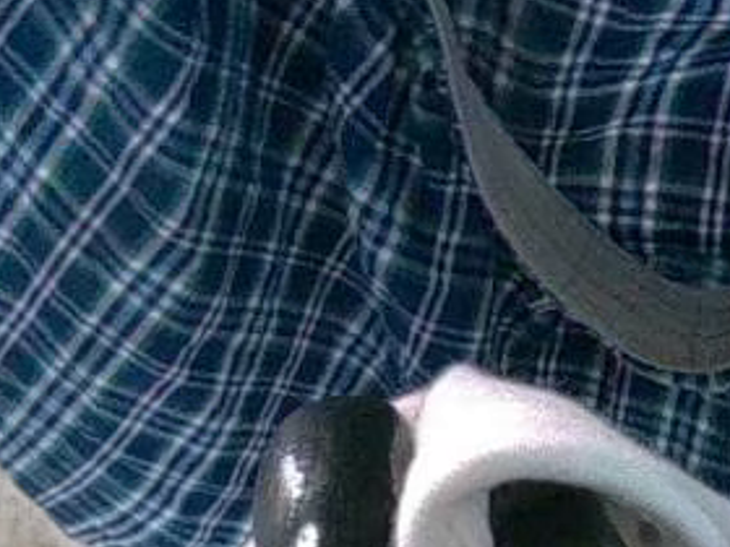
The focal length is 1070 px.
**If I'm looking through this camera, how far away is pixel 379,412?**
8.2 centimetres

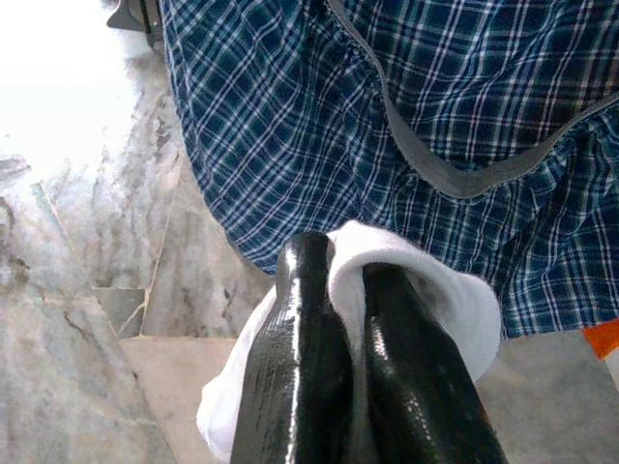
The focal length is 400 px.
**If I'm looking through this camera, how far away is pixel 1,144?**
91.8 centimetres

